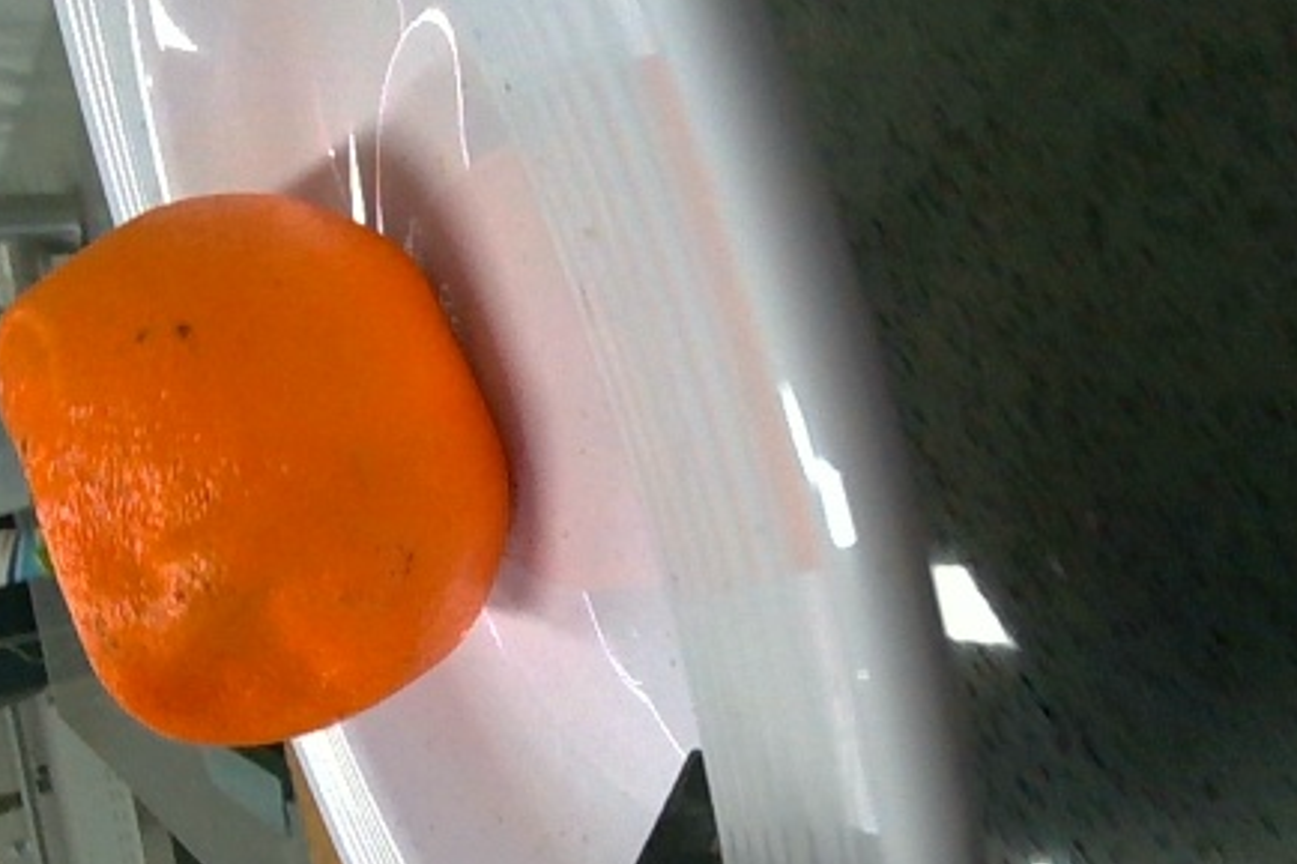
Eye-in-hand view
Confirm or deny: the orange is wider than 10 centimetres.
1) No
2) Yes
1
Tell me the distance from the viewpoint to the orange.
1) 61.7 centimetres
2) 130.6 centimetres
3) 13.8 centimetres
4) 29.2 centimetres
3
